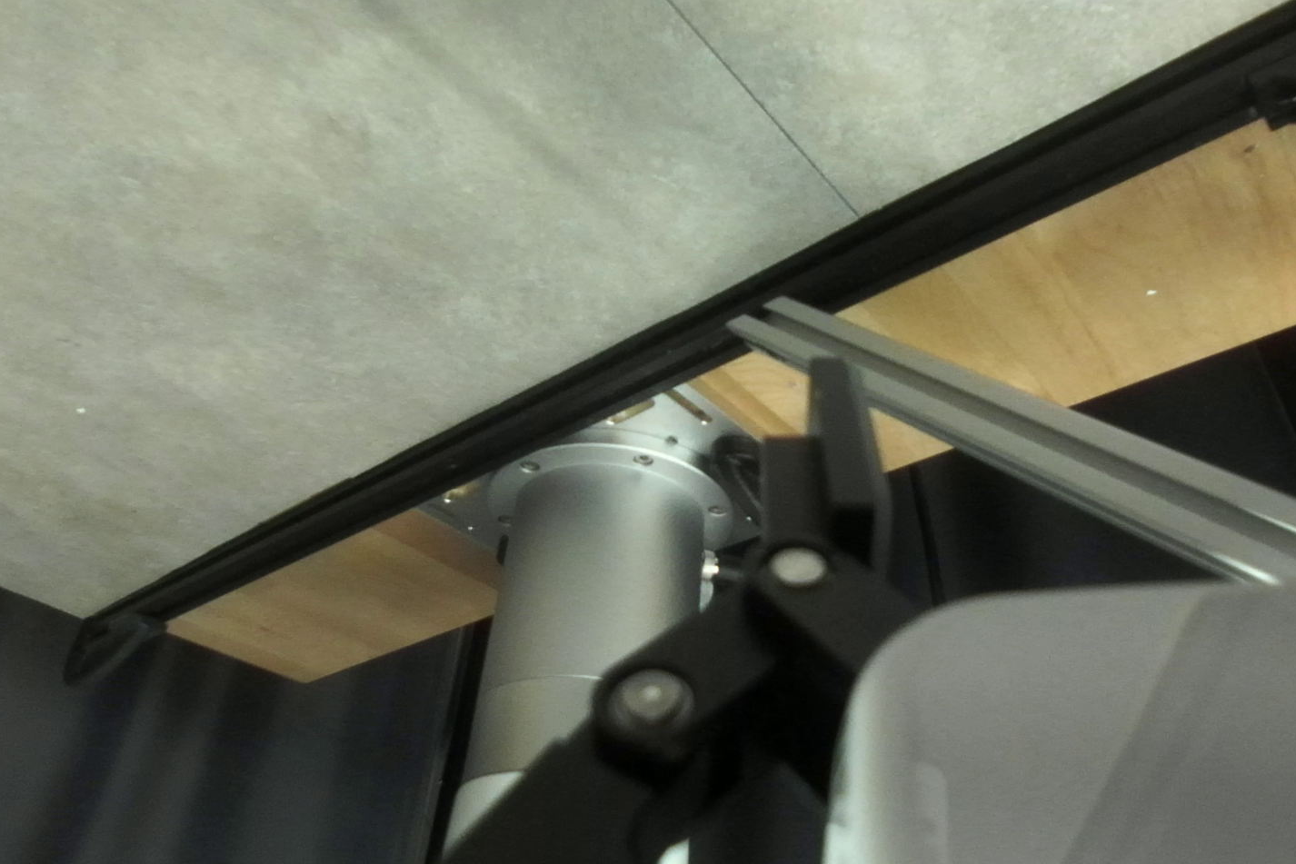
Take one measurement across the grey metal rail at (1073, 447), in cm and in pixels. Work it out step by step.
Physical size ≈ 2.2 cm
Edges: (1055, 494), (1086, 415)
Size in pixels = √((1086 - 1055)² + (494 - 415)²) = 85 px
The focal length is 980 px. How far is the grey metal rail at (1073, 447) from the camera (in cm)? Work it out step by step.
Depth = focal length · physical size / size in pixels = 980 · 2.2 / 85 = 25.4 cm
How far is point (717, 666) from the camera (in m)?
0.106
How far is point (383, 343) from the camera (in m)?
0.421
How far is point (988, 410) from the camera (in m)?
0.279
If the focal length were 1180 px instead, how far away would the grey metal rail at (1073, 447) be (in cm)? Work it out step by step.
Depth = focal length · physical size / size in pixels = 1180 · 2.2 / 85 = 30.5 cm
